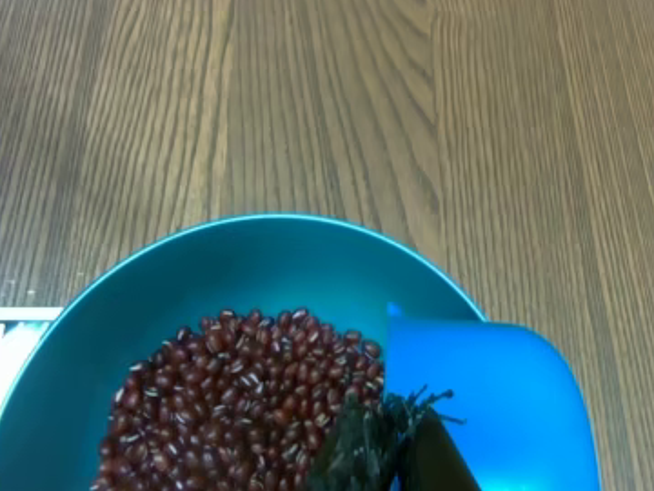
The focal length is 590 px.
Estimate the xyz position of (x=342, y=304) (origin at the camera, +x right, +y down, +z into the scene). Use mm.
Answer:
(7, 25, 252)

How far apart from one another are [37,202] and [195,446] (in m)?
0.159

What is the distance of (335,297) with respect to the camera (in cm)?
25.1

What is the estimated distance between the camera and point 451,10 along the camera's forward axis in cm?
36.9

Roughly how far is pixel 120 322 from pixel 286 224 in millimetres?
69

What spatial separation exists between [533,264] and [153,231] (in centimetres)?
20.2

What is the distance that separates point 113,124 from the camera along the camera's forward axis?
0.331 m

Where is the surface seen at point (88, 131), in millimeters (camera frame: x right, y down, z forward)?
(-125, -61, 328)

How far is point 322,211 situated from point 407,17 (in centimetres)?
14.4

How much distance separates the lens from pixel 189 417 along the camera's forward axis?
0.233 metres

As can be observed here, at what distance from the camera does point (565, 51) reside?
364 mm

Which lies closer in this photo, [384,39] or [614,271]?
[614,271]

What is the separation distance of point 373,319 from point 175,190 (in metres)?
0.135

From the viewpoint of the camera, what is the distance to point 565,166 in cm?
33.7

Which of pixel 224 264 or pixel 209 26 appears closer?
pixel 224 264

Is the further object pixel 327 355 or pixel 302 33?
pixel 302 33

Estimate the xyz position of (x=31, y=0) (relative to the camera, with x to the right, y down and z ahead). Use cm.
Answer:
(-16.7, -14.0, 35.3)

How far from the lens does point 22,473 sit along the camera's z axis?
198mm

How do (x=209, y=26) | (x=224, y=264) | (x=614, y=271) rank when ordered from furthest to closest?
(x=209, y=26) → (x=614, y=271) → (x=224, y=264)

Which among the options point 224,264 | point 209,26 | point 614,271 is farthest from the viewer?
point 209,26

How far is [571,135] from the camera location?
344 mm

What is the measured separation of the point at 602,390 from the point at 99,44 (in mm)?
335

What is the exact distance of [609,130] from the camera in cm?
34.7
